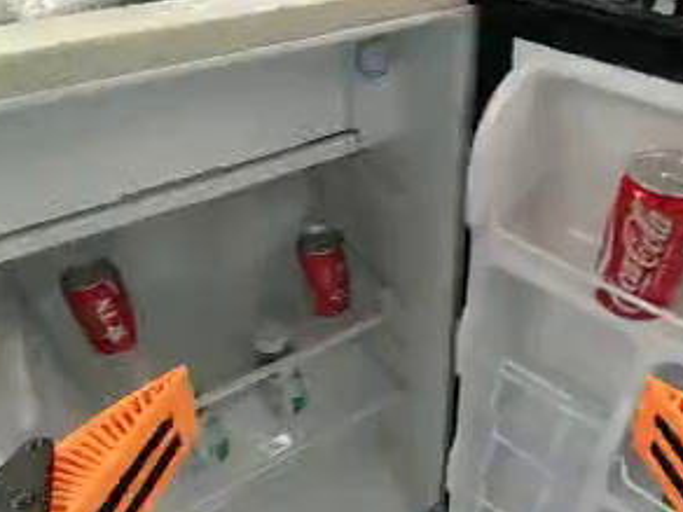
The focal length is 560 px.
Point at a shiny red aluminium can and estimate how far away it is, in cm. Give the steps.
Position in the image: (97, 293)
Edges: (85, 265), (115, 354)
Size in the image = √((115 - 85)² + (354 - 265)²) = 94 px
Actual size ≈ 10.8 cm
Depth = focal length × actual size / size in the image = 560 × 10.8 / 94 = 64.3 cm
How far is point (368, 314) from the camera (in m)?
0.763
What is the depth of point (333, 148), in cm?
53.0
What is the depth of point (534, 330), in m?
0.474
